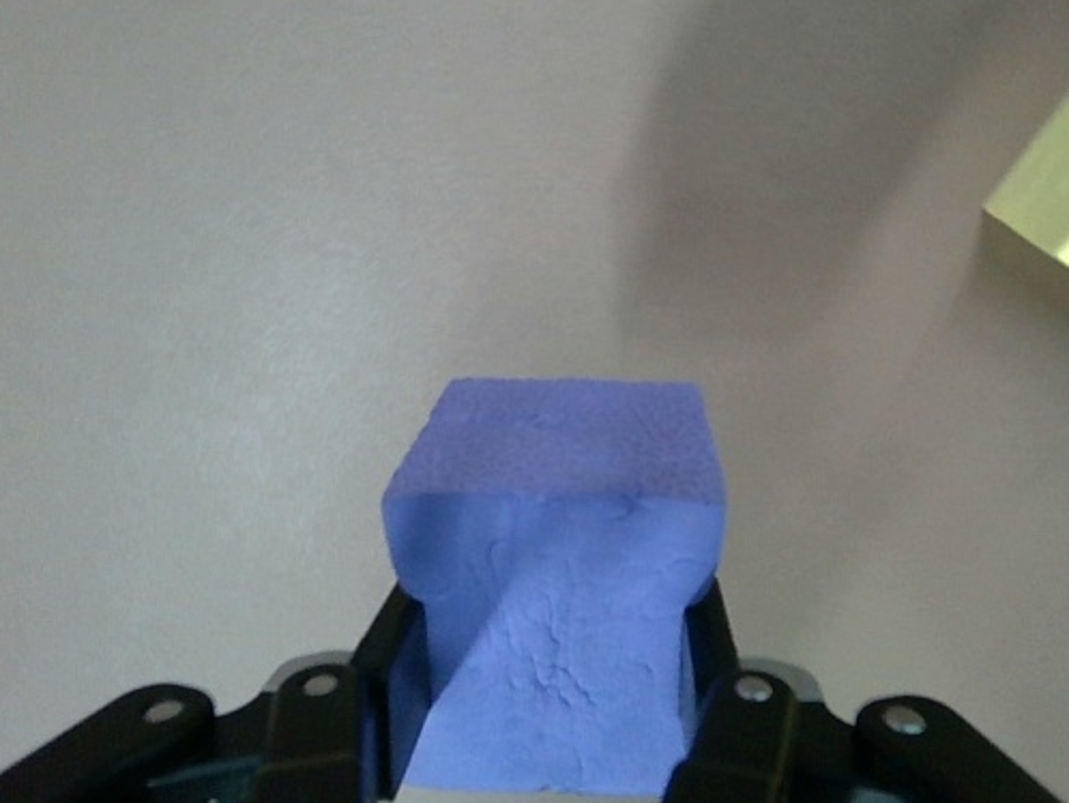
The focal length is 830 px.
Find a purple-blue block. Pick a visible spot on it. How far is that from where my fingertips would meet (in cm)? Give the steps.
Where the fingertips would meet: at (557, 643), depth: about 16.4 cm
Purple-blue block: at (552, 507), depth: about 13.5 cm
Ahead = object depth - fingertip depth = 13.5 - 16.4 = -2.9 cm
Right of the fingertips: about 0.1 cm
Down from the fingertips: about -3.3 cm
Distance = sqrt(ahead^2 + right^2 + down^2) = sqrt((-2.9)^2 + 0.1^2 + (-3.3)^2) = 4.4 cm
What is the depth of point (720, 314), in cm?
28.3
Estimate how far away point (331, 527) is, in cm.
32.1
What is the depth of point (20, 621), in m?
0.342
